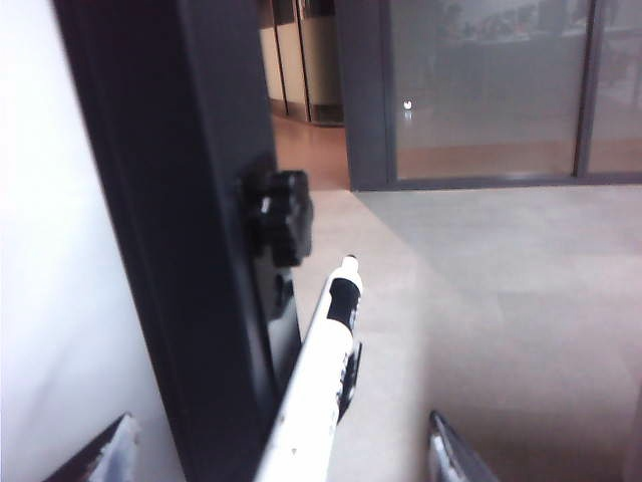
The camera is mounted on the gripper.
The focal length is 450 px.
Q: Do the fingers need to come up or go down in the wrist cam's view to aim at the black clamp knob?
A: The answer is up.
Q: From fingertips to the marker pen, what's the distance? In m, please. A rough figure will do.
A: About 0.04 m from the marker pen.
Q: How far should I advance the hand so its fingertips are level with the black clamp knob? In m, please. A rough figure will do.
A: Still 0.04 m.
